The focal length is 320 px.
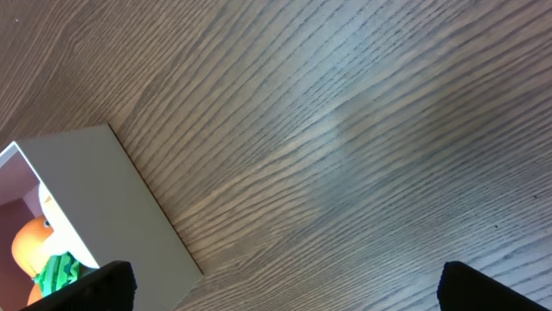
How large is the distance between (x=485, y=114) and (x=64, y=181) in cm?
32.8

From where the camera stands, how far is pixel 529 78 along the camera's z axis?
21.1 centimetres

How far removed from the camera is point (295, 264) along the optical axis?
30.3 centimetres

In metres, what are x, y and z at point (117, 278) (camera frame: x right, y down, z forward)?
(-0.043, 0.034, 0.087)

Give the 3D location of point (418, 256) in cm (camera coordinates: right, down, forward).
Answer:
(12.0, 8.4, 26.3)

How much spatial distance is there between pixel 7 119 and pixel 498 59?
0.499m

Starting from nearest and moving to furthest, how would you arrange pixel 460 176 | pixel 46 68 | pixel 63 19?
1. pixel 460 176
2. pixel 63 19
3. pixel 46 68

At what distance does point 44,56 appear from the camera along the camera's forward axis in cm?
34.3

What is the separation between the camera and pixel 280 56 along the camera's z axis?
0.262 m

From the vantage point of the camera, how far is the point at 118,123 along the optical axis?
33.2 cm

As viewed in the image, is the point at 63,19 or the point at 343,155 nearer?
the point at 343,155

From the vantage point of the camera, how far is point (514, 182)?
0.228 meters

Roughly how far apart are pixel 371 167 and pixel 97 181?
0.240 meters

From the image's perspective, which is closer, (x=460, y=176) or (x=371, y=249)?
(x=460, y=176)

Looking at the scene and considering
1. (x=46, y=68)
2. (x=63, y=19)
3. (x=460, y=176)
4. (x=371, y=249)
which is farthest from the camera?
(x=46, y=68)

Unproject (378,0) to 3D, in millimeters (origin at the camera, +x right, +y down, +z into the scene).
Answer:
(74, -111, 230)

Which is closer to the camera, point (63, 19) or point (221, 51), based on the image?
point (221, 51)

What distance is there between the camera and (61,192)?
258mm

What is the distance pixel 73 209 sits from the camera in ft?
0.851

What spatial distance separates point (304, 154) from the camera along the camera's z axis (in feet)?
0.900

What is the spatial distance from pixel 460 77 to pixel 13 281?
0.488 metres

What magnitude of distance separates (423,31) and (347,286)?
222mm

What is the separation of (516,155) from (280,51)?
0.191 metres
